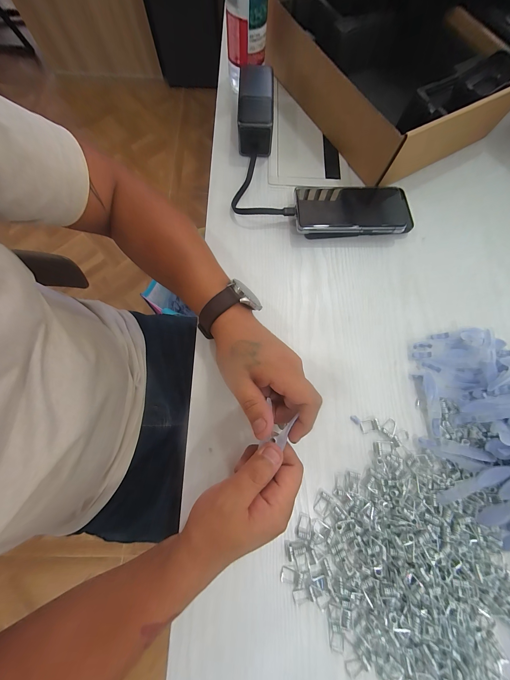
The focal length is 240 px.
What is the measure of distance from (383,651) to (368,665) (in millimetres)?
19

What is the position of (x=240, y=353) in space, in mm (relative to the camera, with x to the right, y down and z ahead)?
(-14, 14, 236)

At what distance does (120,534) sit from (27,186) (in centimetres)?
49.0

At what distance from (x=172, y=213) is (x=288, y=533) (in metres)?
0.382

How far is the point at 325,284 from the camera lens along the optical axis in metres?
0.358

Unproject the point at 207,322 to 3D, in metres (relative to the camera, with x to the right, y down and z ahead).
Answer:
(-0.054, -0.020, 0.280)

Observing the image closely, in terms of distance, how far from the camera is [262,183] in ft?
1.254

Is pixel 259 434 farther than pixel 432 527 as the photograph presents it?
No

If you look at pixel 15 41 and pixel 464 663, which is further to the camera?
pixel 15 41

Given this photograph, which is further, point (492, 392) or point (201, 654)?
point (492, 392)

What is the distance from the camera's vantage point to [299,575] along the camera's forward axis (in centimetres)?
25.2

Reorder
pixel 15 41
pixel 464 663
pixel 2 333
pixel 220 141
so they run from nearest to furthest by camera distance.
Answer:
1. pixel 2 333
2. pixel 464 663
3. pixel 220 141
4. pixel 15 41

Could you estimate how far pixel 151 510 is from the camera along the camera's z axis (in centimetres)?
39.2

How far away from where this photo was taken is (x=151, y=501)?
1.299ft

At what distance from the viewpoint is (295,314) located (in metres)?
0.338

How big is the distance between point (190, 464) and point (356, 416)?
20.9cm

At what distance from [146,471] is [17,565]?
0.940 meters

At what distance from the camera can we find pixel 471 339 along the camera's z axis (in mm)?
309

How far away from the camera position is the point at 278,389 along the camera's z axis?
0.224 meters

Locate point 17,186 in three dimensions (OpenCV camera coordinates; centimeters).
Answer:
(-20.3, -13.1, 20.9)

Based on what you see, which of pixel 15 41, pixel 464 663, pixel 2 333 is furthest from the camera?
pixel 15 41

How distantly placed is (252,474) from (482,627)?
0.302m

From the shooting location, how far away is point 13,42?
1.238m
